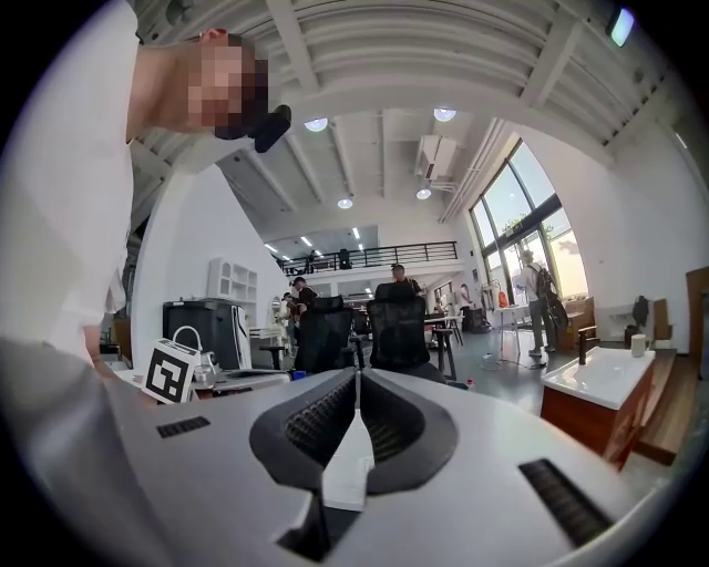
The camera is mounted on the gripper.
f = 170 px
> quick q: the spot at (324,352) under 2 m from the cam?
yes
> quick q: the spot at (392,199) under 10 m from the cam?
yes
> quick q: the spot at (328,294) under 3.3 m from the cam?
no
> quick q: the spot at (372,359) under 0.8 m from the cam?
no
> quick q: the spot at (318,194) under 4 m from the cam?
no
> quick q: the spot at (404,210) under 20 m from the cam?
yes
